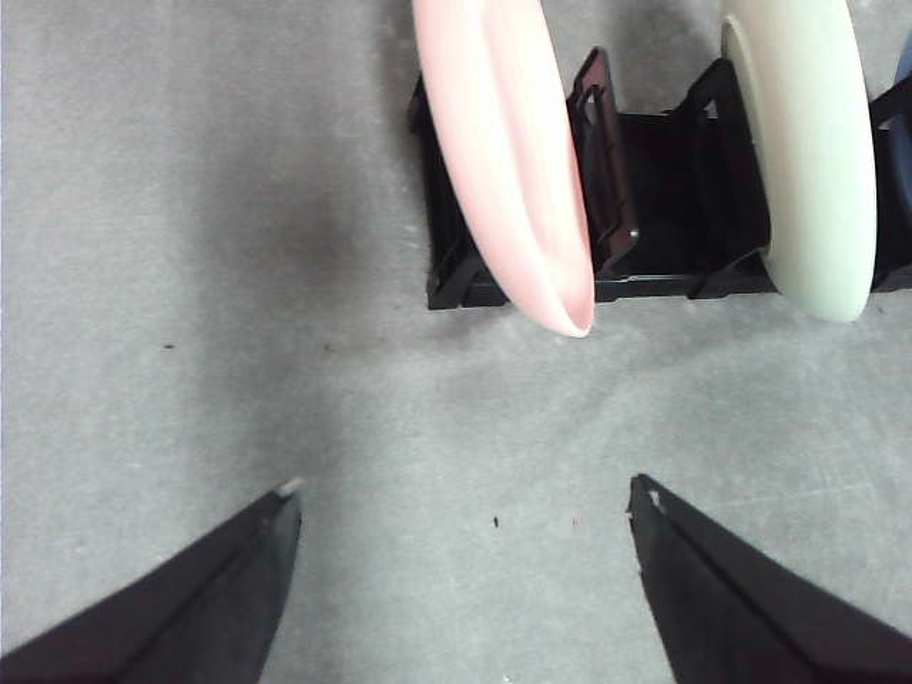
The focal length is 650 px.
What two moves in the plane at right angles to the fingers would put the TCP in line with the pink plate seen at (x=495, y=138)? right by 0.008 m / up by 0.060 m
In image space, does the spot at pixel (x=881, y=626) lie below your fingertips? yes
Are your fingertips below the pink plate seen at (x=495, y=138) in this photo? yes
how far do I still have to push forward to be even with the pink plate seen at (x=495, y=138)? 0.113 m
